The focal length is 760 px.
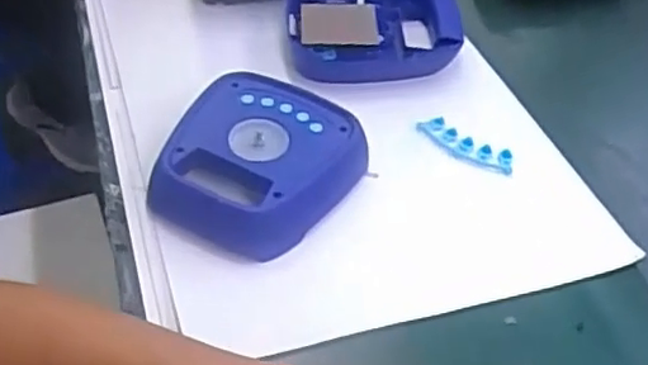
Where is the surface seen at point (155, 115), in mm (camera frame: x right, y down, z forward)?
(-201, -79, 890)

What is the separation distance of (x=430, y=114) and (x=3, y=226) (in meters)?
0.755

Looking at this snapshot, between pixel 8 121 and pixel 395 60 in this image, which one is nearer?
pixel 395 60

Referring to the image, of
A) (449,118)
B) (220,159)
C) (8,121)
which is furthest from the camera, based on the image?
(8,121)

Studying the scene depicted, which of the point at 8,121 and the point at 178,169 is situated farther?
the point at 8,121

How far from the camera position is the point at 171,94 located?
87.2cm

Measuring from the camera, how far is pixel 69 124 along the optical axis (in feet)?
4.586

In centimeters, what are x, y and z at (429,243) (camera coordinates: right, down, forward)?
(9.2, 5.4, 67.9)

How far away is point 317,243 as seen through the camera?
674 millimetres

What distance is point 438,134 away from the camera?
28.48 inches

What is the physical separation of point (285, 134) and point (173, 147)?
0.098m

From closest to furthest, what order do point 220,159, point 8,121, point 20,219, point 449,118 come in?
point 220,159 < point 449,118 < point 20,219 < point 8,121

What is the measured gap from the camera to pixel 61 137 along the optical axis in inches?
55.74

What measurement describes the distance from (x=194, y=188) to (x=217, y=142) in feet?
0.190

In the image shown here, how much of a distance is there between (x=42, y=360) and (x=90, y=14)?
1.732ft

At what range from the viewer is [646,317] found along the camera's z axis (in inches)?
23.00

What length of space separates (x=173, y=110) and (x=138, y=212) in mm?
254

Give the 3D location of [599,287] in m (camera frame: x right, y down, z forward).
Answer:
(0.211, 0.080, 0.605)

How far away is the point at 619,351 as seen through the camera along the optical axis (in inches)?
22.73

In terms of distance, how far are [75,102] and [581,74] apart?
884mm

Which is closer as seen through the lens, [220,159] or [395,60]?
[220,159]

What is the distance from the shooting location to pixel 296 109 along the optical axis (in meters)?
0.676

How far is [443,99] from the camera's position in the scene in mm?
747
